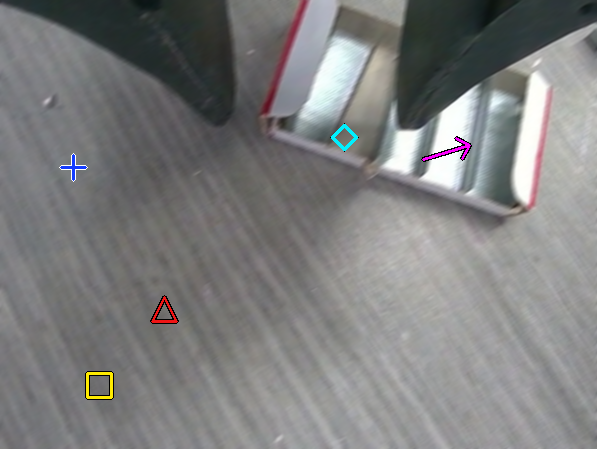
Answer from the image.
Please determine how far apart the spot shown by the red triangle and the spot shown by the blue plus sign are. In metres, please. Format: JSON {"estimate_m": 0.040}
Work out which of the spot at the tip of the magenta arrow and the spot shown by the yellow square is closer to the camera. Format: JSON {"estimate": "spot shown by the yellow square"}
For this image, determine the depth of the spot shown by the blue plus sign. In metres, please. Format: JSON {"estimate_m": 0.138}
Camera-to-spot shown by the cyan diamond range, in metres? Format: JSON {"estimate_m": 0.149}
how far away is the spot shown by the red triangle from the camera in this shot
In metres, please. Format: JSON {"estimate_m": 0.133}
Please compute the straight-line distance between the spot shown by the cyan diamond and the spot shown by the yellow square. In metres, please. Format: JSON {"estimate_m": 0.081}
